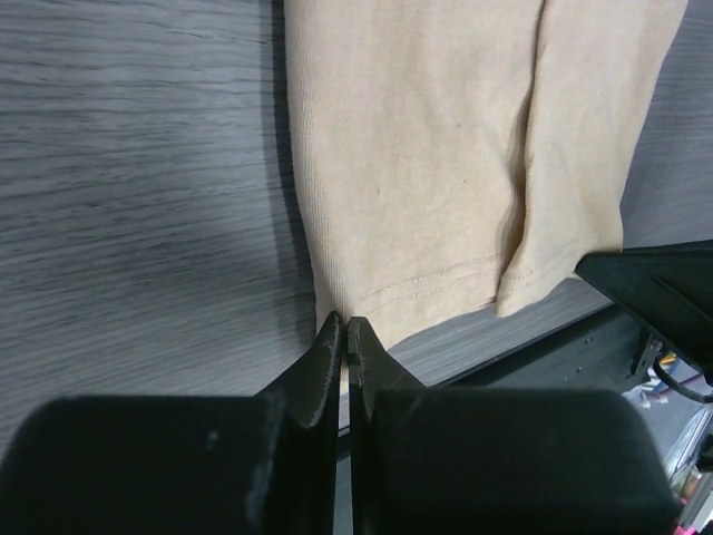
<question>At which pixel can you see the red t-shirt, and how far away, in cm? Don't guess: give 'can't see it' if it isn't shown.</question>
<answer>can't see it</answer>
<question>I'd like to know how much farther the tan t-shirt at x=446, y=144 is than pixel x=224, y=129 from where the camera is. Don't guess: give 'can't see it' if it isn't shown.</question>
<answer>4.3 cm</answer>
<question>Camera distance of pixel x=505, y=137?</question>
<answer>17.8 cm</answer>
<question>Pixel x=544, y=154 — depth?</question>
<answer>19.1 cm</answer>
